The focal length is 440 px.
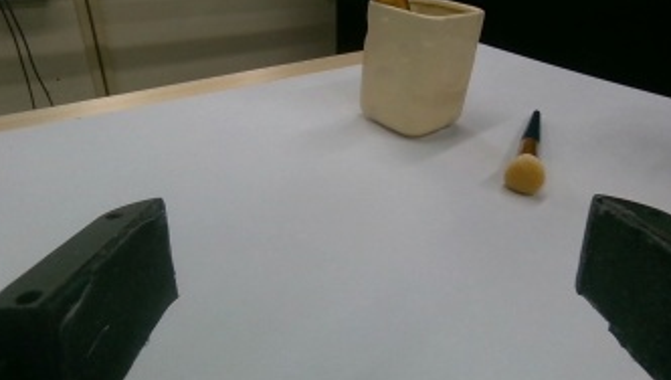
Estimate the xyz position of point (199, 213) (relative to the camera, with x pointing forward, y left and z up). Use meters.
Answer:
(0.289, 0.090, -0.015)

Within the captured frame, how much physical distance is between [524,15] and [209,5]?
102.3cm

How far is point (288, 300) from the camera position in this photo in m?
0.23

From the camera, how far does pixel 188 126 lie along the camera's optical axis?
0.40m

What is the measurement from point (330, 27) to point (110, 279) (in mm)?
1927

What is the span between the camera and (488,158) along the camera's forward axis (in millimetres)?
383

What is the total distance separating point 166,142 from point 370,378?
10.40 inches

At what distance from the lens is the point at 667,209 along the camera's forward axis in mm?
333

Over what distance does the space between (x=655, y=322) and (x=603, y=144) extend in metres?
0.41

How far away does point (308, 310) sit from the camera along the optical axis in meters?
0.23

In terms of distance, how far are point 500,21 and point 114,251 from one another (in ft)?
3.74

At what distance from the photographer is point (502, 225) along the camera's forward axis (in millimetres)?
300

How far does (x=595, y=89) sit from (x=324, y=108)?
0.36 m

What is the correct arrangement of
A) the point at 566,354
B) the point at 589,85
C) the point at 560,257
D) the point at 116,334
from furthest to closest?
the point at 589,85, the point at 560,257, the point at 566,354, the point at 116,334

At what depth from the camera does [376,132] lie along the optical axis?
1.352ft

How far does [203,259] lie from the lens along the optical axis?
25.3 cm

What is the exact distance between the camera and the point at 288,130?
40.3 centimetres

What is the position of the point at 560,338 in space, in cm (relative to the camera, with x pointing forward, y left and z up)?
(22.2, -11.4, -7.5)

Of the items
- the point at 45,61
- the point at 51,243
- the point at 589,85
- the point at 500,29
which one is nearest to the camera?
the point at 51,243

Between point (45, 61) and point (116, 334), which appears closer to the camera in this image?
point (116, 334)

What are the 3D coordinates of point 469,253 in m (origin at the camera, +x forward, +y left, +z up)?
(0.273, -0.083, -0.040)

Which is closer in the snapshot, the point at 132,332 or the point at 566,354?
the point at 132,332

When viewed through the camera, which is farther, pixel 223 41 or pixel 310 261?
pixel 223 41
